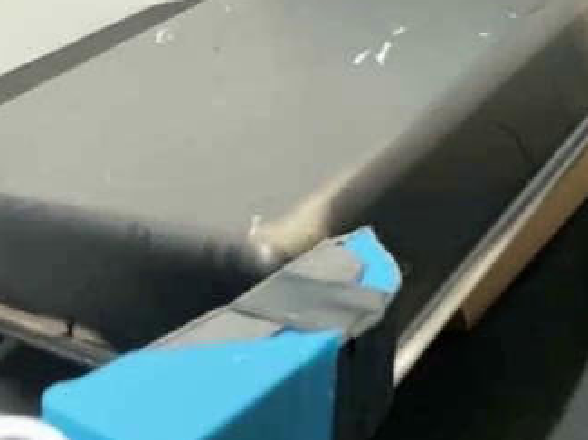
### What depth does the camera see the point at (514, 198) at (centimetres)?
26.3

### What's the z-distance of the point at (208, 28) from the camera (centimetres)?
42.5

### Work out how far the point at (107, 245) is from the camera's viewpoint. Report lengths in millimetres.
238

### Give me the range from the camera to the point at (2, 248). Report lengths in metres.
0.286

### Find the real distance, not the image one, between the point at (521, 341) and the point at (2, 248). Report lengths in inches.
7.6

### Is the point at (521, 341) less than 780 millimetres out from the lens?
yep

